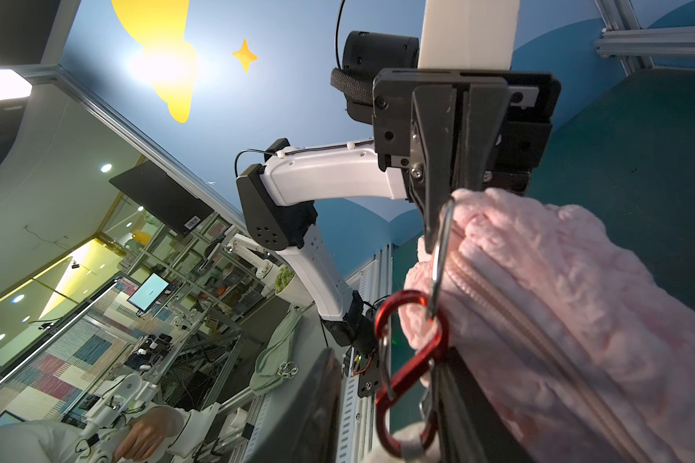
Decreasing the gripper's distance from the red clasp near column 433, row 352 requires a lateral move to the right.
Relative to the red clasp near column 433, row 352, the pink puffy bag near column 608, row 378 is, in the camera's directions, 50 mm to the right, 4 mm down and 7 mm back.
